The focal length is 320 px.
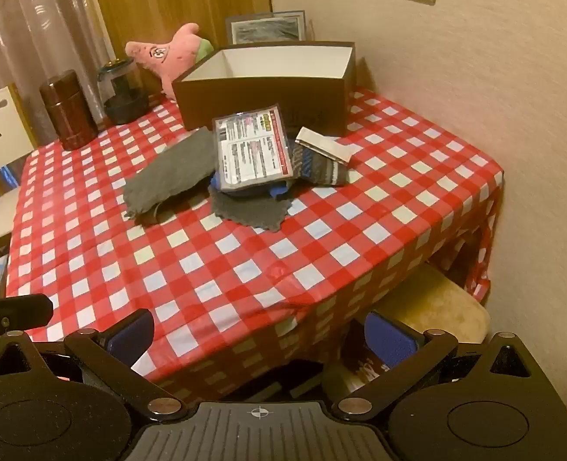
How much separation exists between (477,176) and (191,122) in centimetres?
55.8

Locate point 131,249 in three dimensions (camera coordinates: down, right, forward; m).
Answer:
(0.027, -0.220, 0.438)

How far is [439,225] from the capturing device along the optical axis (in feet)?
1.378

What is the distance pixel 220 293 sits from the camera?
37.6 centimetres

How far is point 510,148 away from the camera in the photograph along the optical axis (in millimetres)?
458

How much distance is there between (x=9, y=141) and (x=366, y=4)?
1.582 m

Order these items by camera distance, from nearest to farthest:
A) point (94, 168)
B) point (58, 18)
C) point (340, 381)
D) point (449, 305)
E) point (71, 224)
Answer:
point (71, 224), point (449, 305), point (94, 168), point (340, 381), point (58, 18)

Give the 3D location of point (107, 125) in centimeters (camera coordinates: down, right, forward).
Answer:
(-28.6, -47.0, 75.3)

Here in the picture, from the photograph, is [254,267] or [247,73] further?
[247,73]

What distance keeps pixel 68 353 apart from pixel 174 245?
0.383m

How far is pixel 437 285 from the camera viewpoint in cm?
56.8

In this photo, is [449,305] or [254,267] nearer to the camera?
[254,267]

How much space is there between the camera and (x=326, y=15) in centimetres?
69.5

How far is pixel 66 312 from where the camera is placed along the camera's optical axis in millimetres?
364

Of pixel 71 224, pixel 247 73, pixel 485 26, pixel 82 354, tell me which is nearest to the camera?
pixel 82 354

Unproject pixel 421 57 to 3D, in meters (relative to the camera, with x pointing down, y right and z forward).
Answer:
(-0.337, 0.276, 0.536)

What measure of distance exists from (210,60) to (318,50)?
0.845 ft

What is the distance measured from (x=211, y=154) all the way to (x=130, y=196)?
148 millimetres

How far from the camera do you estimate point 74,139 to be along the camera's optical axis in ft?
2.212

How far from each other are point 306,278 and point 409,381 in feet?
1.032

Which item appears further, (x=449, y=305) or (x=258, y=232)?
(x=449, y=305)

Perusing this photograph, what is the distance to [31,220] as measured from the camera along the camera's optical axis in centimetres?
51.0

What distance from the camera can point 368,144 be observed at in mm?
553
